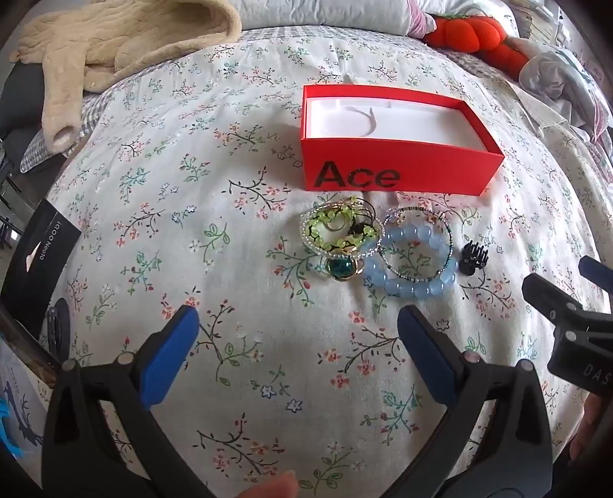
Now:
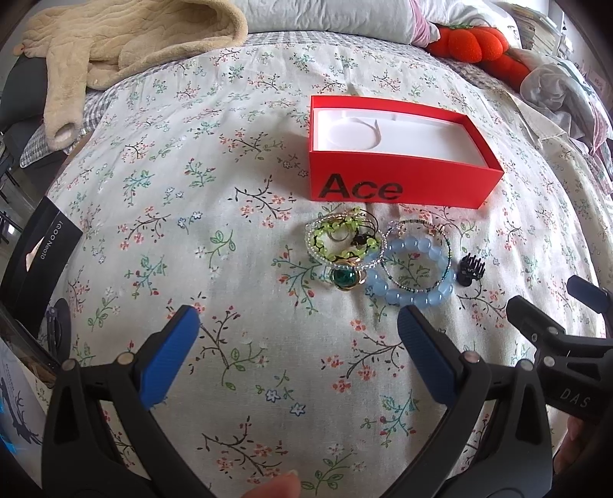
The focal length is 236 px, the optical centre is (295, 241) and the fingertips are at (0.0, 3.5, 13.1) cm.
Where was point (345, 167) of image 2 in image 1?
[339, 155]
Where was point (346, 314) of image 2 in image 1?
[344, 306]
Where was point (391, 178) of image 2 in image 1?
[388, 164]
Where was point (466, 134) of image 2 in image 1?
[464, 120]
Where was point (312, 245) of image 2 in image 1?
[307, 234]
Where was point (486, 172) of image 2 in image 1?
[486, 156]
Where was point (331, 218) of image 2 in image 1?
[327, 207]
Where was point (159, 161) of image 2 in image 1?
[154, 158]
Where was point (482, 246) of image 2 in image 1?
[485, 234]
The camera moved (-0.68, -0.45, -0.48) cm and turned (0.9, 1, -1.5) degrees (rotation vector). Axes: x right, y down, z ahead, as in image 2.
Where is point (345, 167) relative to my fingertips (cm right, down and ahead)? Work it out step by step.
Same point in image 1: (339, 155)
Lens distortion: small
With the camera's turn undone = (339, 155) rotated by (-0.9, -1, 1.5) degrees = (337, 161)
Disparity in x = 337 - 345 = -8 px, too small to triangulate
Depth ≈ 16.8 cm
Right of the camera ≈ 3.7 cm
Down from the camera ≈ -5.5 cm
Offset = (right, down, depth) - fingertips = (3.7, -5.5, 16.8) - (0.0, 3.5, 13.1) = (3.7, -9.0, 3.7) cm
Would the fingertips close on that exact spot? no
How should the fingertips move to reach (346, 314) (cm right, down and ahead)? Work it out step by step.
Same point in image 1: (344, 306)
Lens distortion: small
With the camera's turn undone = (344, 306) rotated by (-0.9, -1, 1.5) degrees = (338, 311)
Disparity in x = 338 - 346 = -8 px, too small to triangulate
Depth ≈ 15.6 cm
Right of the camera ≈ 3.5 cm
Down from the camera ≈ 5.1 cm
Offset = (right, down, depth) - fingertips = (3.5, 5.1, 15.6) - (0.0, 3.5, 13.1) = (3.5, 1.6, 2.5) cm
Would the fingertips close on that exact spot? no
